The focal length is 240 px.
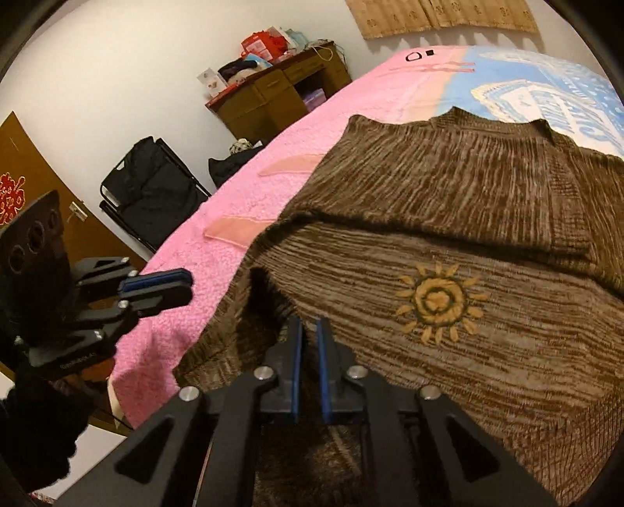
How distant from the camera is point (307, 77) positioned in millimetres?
1501

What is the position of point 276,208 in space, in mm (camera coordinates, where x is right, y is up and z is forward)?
(-28, 58, 232)

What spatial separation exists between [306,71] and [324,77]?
250 millimetres

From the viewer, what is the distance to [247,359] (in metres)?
0.140

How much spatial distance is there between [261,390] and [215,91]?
1.878 meters

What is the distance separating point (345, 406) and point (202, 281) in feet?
0.655

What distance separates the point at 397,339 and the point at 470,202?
97 millimetres

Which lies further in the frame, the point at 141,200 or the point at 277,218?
the point at 141,200

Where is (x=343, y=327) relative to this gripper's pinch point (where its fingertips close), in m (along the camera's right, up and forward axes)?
(0.019, 0.004, -0.005)

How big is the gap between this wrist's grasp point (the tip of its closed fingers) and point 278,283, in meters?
0.049

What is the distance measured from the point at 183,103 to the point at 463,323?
1.928 metres

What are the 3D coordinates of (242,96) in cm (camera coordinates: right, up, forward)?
(-40.6, 110.2, 122.3)

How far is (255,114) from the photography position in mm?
1330

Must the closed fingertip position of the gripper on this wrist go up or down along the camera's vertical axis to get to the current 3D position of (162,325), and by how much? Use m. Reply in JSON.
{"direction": "down", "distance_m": 0.027}

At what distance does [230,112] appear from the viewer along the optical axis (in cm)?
140.4

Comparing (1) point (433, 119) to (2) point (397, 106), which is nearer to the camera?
(1) point (433, 119)

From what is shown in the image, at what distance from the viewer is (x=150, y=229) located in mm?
1253

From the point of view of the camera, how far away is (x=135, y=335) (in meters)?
0.244

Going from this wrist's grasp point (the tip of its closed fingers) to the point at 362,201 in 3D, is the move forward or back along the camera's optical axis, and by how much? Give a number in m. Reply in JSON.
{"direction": "forward", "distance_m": 0.041}

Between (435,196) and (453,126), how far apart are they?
0.390 feet

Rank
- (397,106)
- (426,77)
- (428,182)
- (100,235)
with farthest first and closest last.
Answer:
(100,235) > (426,77) > (397,106) > (428,182)

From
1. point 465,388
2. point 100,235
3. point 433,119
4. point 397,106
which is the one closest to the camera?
point 465,388

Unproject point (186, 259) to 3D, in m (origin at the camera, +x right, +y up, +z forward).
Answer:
(-0.150, 0.009, 0.276)

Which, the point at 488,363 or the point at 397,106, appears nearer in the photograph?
the point at 488,363

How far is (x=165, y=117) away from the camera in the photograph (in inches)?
48.13

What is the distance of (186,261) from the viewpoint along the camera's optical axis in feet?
0.888

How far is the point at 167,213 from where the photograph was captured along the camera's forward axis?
1.304 m
